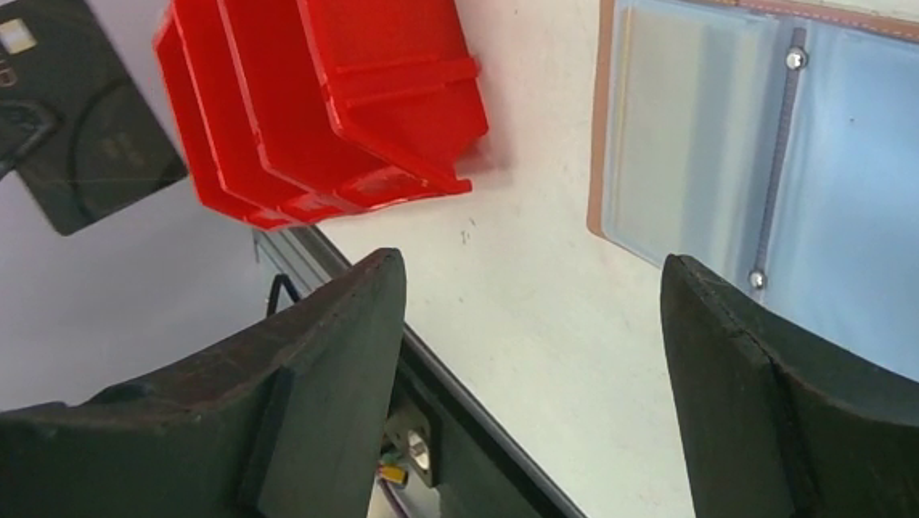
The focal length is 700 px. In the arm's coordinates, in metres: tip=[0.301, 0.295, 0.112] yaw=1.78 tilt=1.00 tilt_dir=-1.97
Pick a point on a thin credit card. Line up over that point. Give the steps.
Thin credit card: at (31, 50)
Where the gripper would land: (792, 168)
Error right in the picture ~ -0.225 m
Error up in the picture ~ 0.020 m
Picture right, in the arm's axes = (cos(yaw), sin(yaw)) = (cos(1.78), sin(1.78)) = (-0.208, 0.978)
Picture up, in the arm's axes = (-sin(yaw), cos(yaw)) = (-0.978, -0.208)
Move = error right * picture right + error up * picture up = -0.225 * (-0.208, 0.978) + 0.020 * (-0.978, -0.208) = (0.027, -0.224) m
Goal = tip + move = (0.301, 0.295) + (0.027, -0.224) = (0.328, 0.071) m
Length of the move = sqrt(0.027**2 + (-0.224)**2) = 0.226 m
Already lined up (within 0.02 m)? 0.226 >= 0.02, so no
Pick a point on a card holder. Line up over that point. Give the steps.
Card holder: at (836, 172)
Where the gripper would land: (792, 168)
Error right in the picture ~ 0.014 m
Error up in the picture ~ 0.002 m
Picture right, in the arm's axes = (cos(yaw), sin(yaw)) = (cos(1.78), sin(1.78)) = (-0.208, 0.978)
Picture up, in the arm's axes = (-sin(yaw), cos(yaw)) = (-0.978, -0.208)
Move = error right * picture right + error up * picture up = 0.014 * (-0.208, 0.978) + 0.002 * (-0.978, -0.208) = (-0.005, 0.013) m
Goal = tip + move = (0.301, 0.295) + (-0.005, 0.013) = (0.296, 0.308) m
Length of the move = sqrt((-0.005)**2 + 0.013**2) = 0.014 m
Already lined up (within 0.02 m)? 0.014 < 0.02, so yes
